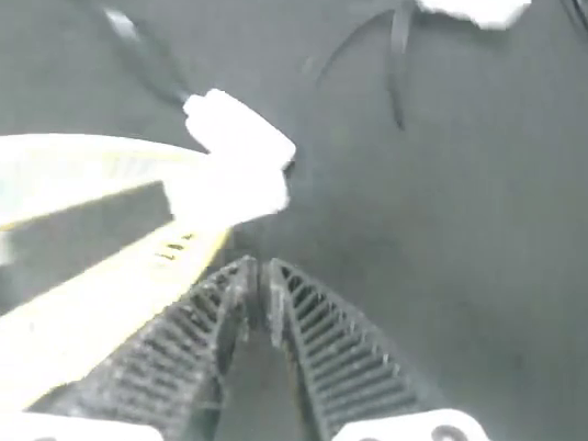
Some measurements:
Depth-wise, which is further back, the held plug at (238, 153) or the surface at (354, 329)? The held plug at (238, 153).
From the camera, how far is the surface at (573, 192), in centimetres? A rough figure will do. 31 centimetres.
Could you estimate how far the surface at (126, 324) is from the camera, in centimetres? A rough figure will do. 13 centimetres.
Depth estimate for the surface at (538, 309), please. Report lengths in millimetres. 295 millimetres.
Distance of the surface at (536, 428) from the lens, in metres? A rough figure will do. 0.29 metres.
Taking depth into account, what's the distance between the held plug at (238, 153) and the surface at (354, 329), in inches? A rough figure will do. 7 inches.
